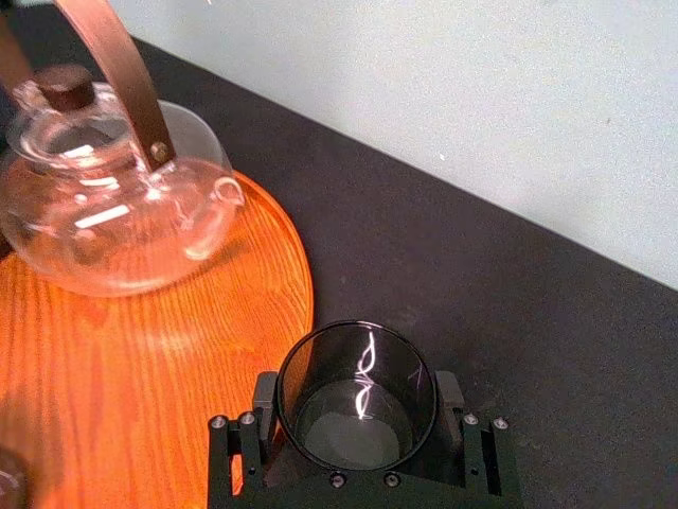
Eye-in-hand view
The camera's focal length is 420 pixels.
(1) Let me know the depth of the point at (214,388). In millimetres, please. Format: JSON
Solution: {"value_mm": 232}
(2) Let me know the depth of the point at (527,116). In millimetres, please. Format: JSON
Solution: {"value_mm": 280}
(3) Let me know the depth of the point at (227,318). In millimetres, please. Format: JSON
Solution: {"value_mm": 262}
